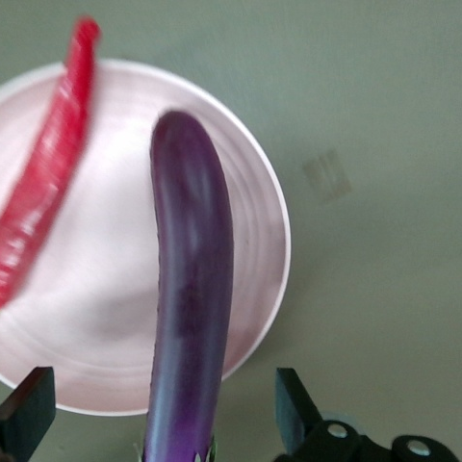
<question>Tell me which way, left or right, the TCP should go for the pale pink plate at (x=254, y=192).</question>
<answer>Right</answer>
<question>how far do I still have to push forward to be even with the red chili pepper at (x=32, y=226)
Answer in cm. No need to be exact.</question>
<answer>4 centimeters</answer>
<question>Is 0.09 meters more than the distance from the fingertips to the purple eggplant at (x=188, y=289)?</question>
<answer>Yes</answer>
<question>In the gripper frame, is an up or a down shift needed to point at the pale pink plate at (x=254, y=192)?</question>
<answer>Up</answer>
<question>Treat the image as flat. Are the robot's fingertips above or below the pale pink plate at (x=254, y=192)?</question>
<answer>Below</answer>
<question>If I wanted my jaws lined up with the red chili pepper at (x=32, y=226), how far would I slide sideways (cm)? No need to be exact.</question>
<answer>Left 7 centimeters</answer>
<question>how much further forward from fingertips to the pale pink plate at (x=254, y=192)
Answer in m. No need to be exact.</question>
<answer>0.05 meters</answer>
